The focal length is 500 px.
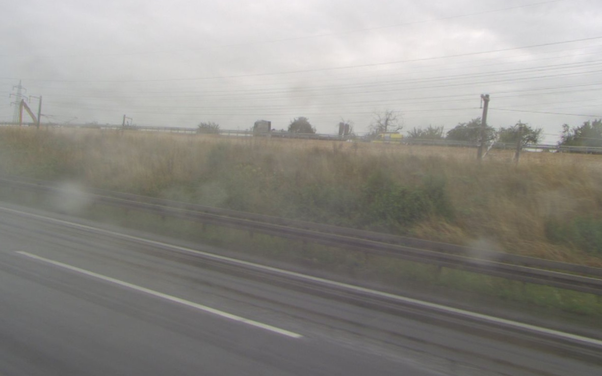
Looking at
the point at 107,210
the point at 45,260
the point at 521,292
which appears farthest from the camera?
the point at 107,210

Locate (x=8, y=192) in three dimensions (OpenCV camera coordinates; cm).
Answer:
(-1279, 22, 2284)

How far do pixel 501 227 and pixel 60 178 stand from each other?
2179 cm

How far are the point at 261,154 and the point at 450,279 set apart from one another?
14.4 m

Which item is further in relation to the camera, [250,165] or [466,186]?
[250,165]

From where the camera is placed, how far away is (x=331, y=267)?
13350 mm

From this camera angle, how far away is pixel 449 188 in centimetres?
1827

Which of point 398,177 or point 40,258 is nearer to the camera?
point 40,258

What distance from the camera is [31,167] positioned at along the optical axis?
1146 inches

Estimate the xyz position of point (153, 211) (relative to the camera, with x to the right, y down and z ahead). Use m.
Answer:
(-5.07, 0.80, 17.58)

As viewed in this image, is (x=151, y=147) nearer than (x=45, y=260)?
No

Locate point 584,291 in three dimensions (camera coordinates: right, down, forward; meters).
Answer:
(5.86, 2.05, 10.04)

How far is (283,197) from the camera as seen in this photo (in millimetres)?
19057

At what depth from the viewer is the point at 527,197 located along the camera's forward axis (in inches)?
657

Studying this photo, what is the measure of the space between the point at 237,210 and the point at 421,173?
7.31 m

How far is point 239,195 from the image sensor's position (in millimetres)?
19116

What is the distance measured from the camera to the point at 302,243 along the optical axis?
14419 mm

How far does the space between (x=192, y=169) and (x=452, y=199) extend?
510 inches

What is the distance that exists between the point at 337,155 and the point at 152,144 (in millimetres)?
12169

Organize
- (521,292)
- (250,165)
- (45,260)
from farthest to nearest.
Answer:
(250,165) > (521,292) > (45,260)

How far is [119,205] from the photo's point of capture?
61.3ft

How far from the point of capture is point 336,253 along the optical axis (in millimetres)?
13504

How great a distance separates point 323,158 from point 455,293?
41.6 ft
